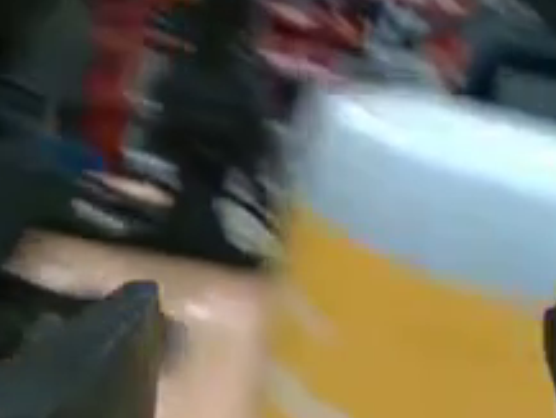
Prompt: How far is the cup at pixel column 434, row 370 from me, looking through this camera? Give it in mm. No need to be exact. Answer in a sentence.
Response: The cup at pixel column 434, row 370 sits about 194 mm away.

Prompt: Camera distance of pixel column 308, row 32? Give it in mm. No need to be exact. Tell me briefly.
Response: 2234 mm, roughly.

Prompt: Which has the larger distance to the camera, pixel column 336, row 191 or pixel column 221, row 144? Answer in a sentence.
Response: Pixel column 221, row 144 is the farther one.

Prompt: Is the separation between pixel column 11, row 114 and the camera under 400 mm? Yes or no?
Response: yes

